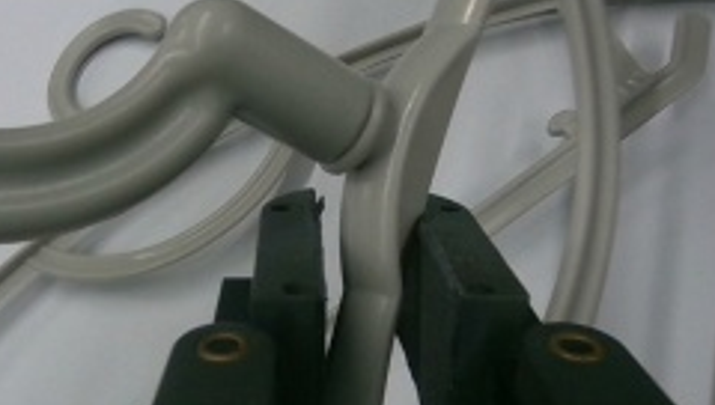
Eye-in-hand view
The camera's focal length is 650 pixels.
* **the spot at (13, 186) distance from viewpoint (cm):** 6
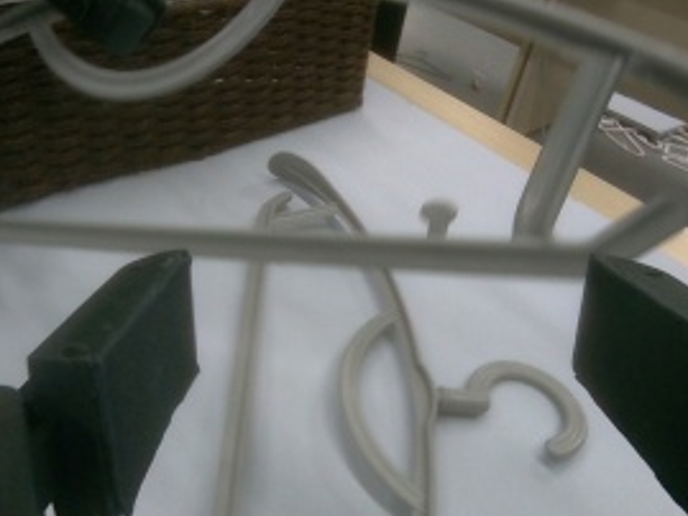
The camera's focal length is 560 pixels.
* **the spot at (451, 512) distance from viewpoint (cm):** 26
